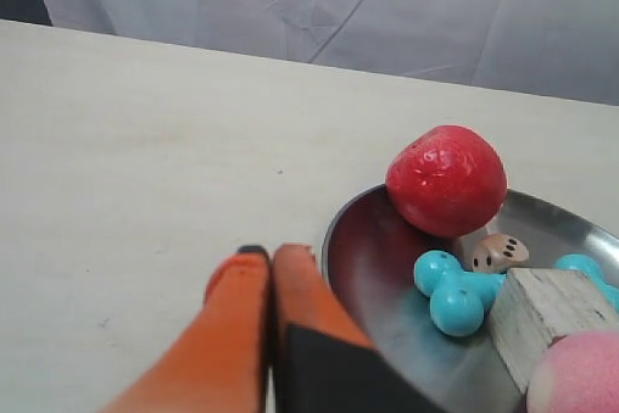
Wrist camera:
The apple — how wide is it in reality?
approx. 7.8cm
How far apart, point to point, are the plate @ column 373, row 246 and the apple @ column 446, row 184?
approx. 6.8cm
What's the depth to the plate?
approx. 42.8cm
